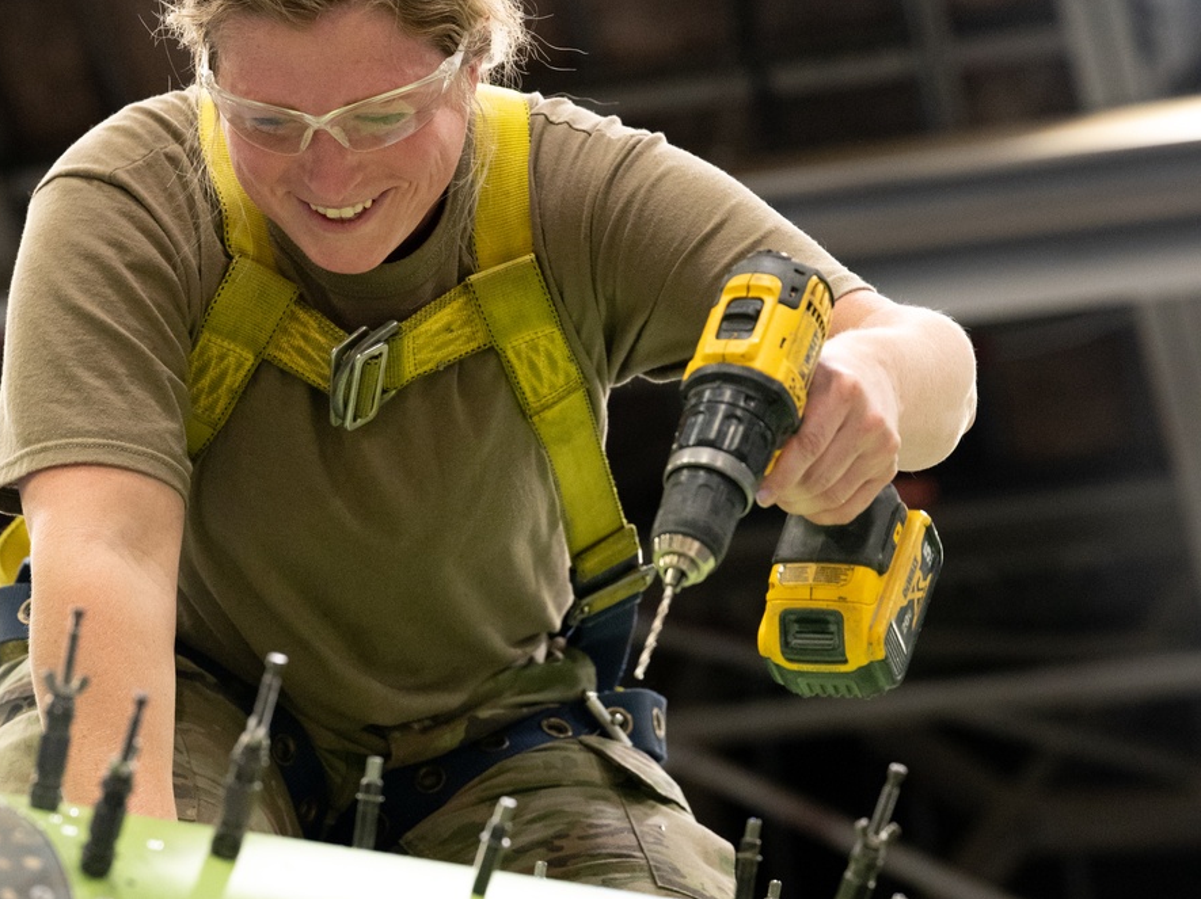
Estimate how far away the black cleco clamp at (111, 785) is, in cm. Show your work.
Edge pixels: (140, 693), (91, 878)
Physical size: about 8.4 cm
Size in the image = sqrt((140 - 91)^2 + (878 - 693)^2) = 191 px
Focal length: about 4810 px
Depth = focal length * physical size / size in the image = 4810 * 8.4 / 191 = 211.5 cm
